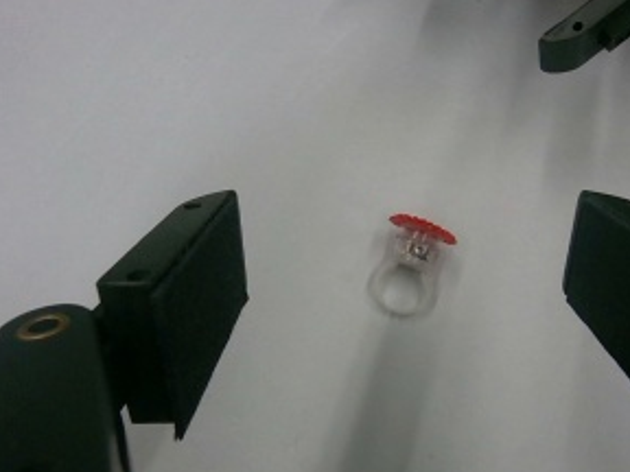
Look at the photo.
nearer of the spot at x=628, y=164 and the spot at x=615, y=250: the spot at x=615, y=250
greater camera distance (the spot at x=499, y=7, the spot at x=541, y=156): the spot at x=499, y=7
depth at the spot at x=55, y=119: 20.5 cm
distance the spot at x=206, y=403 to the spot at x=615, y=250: 12.5 cm
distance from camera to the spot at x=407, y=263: 17.2 cm
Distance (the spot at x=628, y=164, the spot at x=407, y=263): 10.8 cm
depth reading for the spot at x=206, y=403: 15.4 cm
